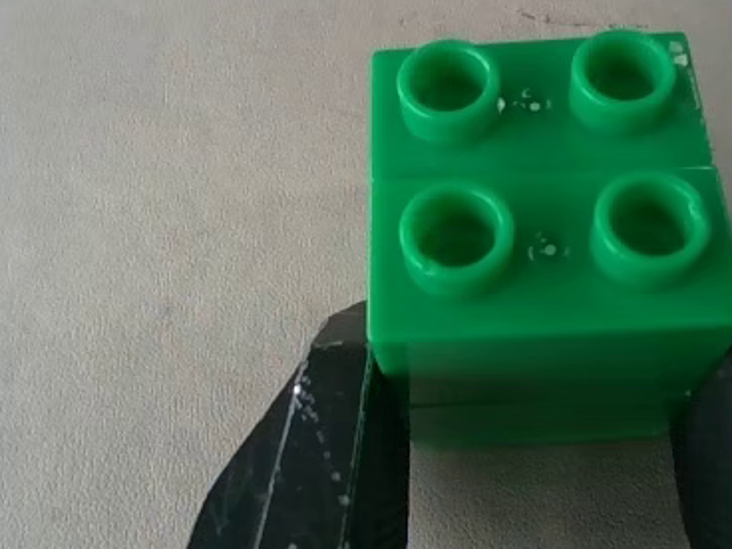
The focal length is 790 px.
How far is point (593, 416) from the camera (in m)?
0.087
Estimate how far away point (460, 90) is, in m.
0.081
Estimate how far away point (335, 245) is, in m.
0.103
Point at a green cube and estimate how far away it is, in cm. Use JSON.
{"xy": [555, 291], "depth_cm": 7.0}
